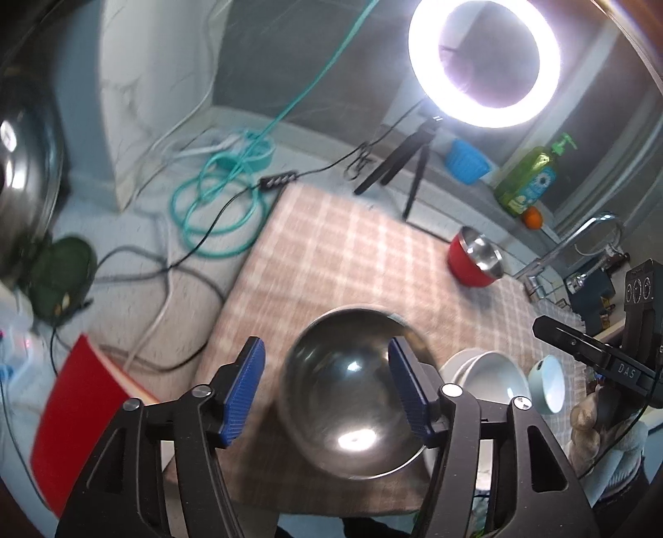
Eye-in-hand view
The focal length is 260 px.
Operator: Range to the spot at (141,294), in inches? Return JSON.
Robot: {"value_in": 9.4}
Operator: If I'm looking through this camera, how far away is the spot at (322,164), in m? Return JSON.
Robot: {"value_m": 0.479}
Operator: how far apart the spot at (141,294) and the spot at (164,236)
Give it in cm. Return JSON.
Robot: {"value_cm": 8.8}
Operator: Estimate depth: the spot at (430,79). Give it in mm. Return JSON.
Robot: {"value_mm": 251}
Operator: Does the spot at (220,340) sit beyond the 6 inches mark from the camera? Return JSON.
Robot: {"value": true}
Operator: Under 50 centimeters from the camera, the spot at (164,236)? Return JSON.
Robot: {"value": true}
